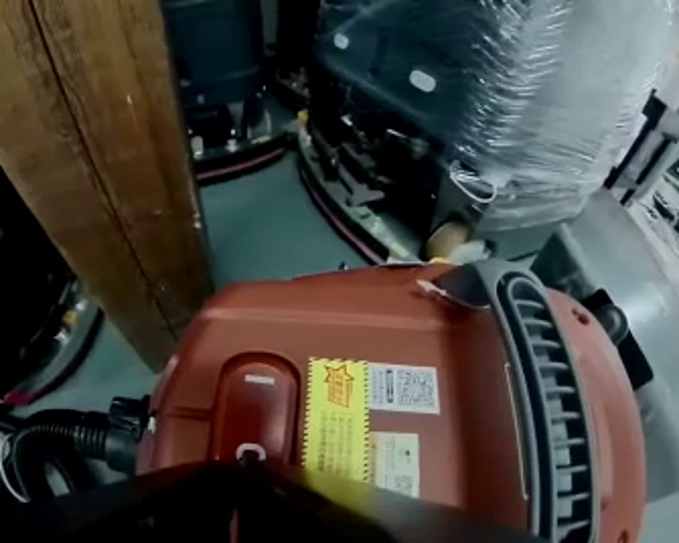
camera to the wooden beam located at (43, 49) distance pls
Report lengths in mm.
119 millimetres
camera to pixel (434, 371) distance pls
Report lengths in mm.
155 millimetres
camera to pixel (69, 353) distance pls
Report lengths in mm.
422 millimetres
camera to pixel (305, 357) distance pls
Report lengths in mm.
141 millimetres
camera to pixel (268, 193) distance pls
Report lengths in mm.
879 millimetres
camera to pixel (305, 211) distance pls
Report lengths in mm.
862 millimetres
